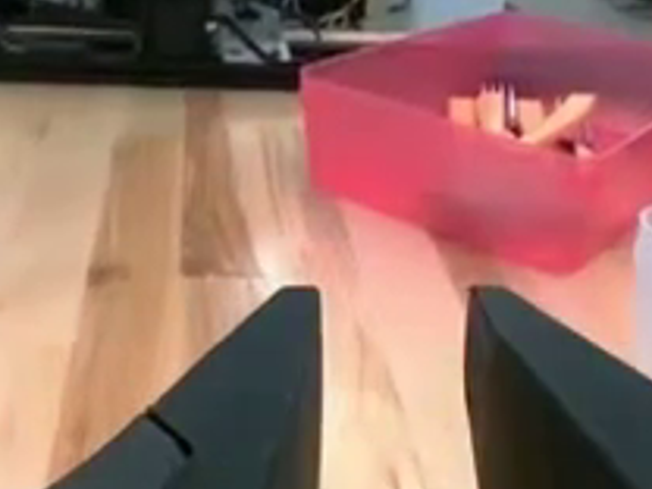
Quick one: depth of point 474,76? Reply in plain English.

Point 474,76 has a depth from the camera of 28.6 inches.

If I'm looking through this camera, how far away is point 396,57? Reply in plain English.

The camera is separated from point 396,57 by 25.4 inches.

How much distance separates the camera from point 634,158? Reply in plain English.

The camera is separated from point 634,158 by 20.7 inches.

